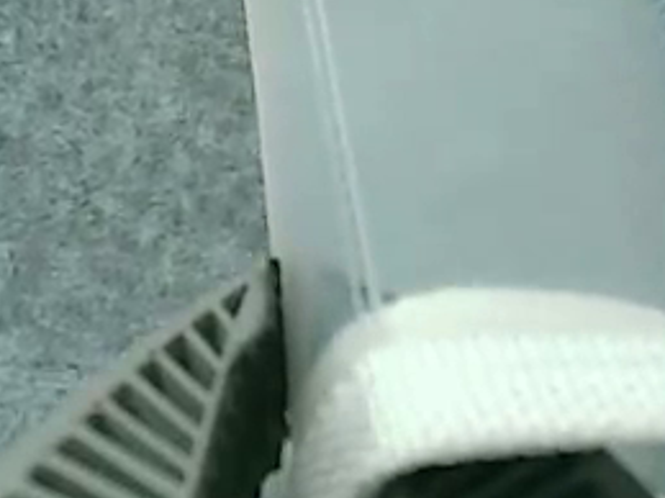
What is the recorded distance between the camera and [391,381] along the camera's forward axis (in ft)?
0.36

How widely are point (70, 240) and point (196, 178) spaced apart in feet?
0.10

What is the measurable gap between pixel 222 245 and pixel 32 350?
49 mm

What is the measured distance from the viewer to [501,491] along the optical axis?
10.4 cm

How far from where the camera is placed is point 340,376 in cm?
11.5

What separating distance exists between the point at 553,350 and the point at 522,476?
0.01 meters

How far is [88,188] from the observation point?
0.27m

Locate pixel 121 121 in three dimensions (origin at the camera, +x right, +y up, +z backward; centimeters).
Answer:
(-4.8, 2.9, -26.9)

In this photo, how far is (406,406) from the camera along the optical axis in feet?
0.35

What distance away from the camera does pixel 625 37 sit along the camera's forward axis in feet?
0.82

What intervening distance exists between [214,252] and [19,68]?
0.06 metres

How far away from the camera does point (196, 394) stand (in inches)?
4.54

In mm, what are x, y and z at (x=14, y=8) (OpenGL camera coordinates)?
(-72, 54, -265)

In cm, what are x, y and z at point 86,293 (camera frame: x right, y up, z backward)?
(-5.6, -1.0, -27.2)

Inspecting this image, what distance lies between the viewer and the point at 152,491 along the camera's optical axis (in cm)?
10.3

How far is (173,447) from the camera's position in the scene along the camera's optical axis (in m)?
0.11
